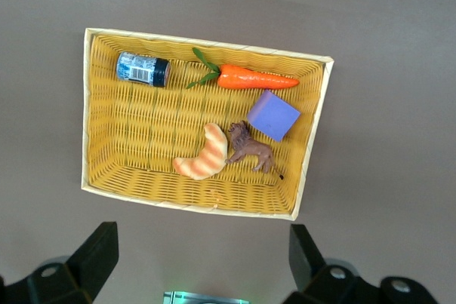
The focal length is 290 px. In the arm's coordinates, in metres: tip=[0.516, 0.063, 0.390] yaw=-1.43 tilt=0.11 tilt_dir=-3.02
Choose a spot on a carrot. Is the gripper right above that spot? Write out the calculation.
Carrot: at (233, 77)
Where the gripper would land: (218, 110)
Error right in the image ≈ 0.027 m
Error up in the image ≈ 0.062 m
Image right, in the arm's axes = (cos(yaw), sin(yaw)) = (cos(-1.43), sin(-1.43)) = (0.140, -0.990)
Image up, in the arm's axes = (-sin(yaw), cos(yaw)) = (0.990, 0.140)
Move = error right × image right + error up × image up = 0.027 × (0.140, -0.990) + 0.062 × (0.990, 0.140) = (0.065, -0.018) m
Target = tip + move = (0.516, 0.063) + (0.065, -0.018) = (0.581, 0.045) m
Length of the move = √(0.065² + (-0.018)²) = 0.067 m
Lined up (within 0.02 m)? 0.067 ≥ 0.02, so no
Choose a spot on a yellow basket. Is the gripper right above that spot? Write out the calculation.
Yellow basket: at (139, 126)
Where the gripper would land: (218, 110)
Error right in the image ≈ -0.148 m
Error up in the image ≈ -0.030 m
Image right, in the arm's axes = (cos(yaw), sin(yaw)) = (cos(-1.43), sin(-1.43)) = (0.140, -0.990)
Image up, in the arm's axes = (-sin(yaw), cos(yaw)) = (0.990, 0.140)
Move = error right × image right + error up × image up = -0.148 × (0.140, -0.990) + (-0.030) × (0.990, 0.140) = (-0.050, 0.142) m
Target = tip + move = (0.516, 0.063) + (-0.050, 0.142) = (0.466, 0.205) m
Length of the move = √((-0.050)² + 0.142²) = 0.151 m
Lined up (within 0.02 m)? 0.151 ≥ 0.02, so no
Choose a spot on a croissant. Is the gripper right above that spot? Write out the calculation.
Croissant: at (199, 167)
Where the gripper would land: (218, 110)
Error right in the image ≈ -0.035 m
Error up in the image ≈ -0.099 m
Image right, in the arm's axes = (cos(yaw), sin(yaw)) = (cos(-1.43), sin(-1.43)) = (0.140, -0.990)
Image up, in the arm's axes = (-sin(yaw), cos(yaw)) = (0.990, 0.140)
Move = error right × image right + error up × image up = -0.035 × (0.140, -0.990) + (-0.099) × (0.990, 0.140) = (-0.103, 0.021) m
Target = tip + move = (0.516, 0.063) + (-0.103, 0.021) = (0.413, 0.084) m
Length of the move = √((-0.103)² + 0.021²) = 0.105 m
Lined up (within 0.02 m)? 0.105 ≥ 0.02, so no
